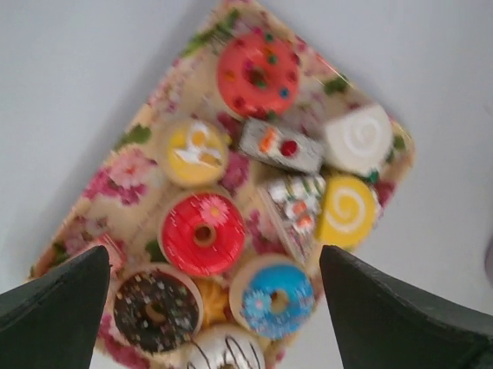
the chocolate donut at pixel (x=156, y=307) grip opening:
6.4 cm
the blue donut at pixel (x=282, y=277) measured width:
6.0 cm
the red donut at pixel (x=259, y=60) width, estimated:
6.0 cm
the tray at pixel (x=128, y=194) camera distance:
29.7 cm
